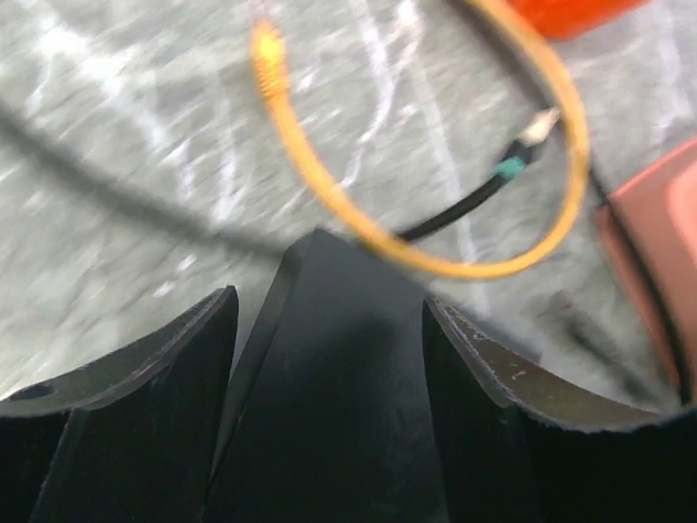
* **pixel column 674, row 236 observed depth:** 227mm.
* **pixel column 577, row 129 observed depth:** 270mm.
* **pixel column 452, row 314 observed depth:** 127mm.
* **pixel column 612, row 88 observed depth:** 300mm.
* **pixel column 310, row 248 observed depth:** 165mm.
